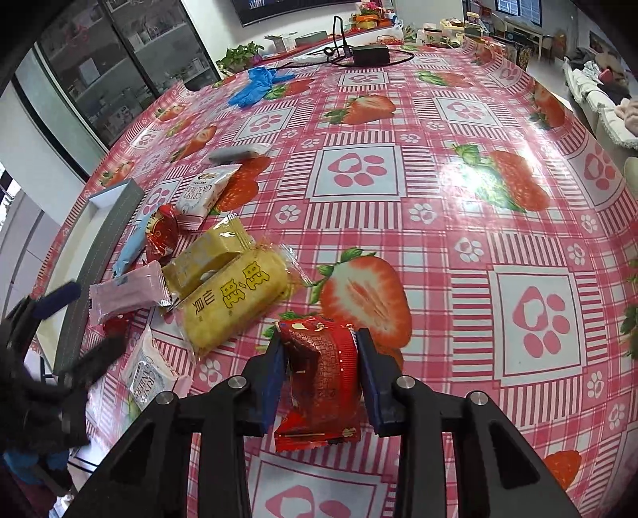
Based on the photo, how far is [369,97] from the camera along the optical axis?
251mm

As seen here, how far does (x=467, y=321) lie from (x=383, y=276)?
0.184 ft

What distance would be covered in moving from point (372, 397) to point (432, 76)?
1.397 feet

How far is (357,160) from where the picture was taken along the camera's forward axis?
19.1 cm

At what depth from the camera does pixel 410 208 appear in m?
0.159

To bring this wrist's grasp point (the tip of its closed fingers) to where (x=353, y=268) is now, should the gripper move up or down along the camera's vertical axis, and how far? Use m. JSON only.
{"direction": "up", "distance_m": 0.039}

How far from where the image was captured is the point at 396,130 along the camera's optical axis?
0.669 feet

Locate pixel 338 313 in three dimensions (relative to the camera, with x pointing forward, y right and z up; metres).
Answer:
(0.137, 0.010, -0.024)

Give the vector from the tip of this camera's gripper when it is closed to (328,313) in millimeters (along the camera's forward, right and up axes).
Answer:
(9, 3, 13)

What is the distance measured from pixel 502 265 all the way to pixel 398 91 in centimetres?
26.5

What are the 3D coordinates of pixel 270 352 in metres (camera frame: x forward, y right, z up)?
(0.095, -0.021, -0.033)

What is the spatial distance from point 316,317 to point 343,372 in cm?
3.3

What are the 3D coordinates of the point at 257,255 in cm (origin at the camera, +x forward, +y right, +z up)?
(15.0, -4.0, 1.0)

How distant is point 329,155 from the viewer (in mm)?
203

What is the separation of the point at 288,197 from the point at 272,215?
21 mm

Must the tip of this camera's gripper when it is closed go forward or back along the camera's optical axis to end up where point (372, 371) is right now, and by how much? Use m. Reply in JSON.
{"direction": "back", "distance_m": 0.047}

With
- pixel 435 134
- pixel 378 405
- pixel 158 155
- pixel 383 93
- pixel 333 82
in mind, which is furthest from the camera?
pixel 158 155

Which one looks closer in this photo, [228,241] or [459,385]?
[459,385]

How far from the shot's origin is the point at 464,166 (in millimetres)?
165

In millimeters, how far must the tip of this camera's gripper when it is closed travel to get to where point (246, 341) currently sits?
50

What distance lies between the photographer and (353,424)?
90mm

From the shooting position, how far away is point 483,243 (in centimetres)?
13.3

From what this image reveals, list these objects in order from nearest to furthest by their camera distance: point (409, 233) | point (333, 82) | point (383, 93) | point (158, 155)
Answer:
1. point (409, 233)
2. point (383, 93)
3. point (333, 82)
4. point (158, 155)

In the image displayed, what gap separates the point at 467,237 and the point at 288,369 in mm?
133

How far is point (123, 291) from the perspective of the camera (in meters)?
0.150

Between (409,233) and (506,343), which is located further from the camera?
(409,233)

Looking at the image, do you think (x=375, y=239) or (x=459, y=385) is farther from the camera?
(x=375, y=239)
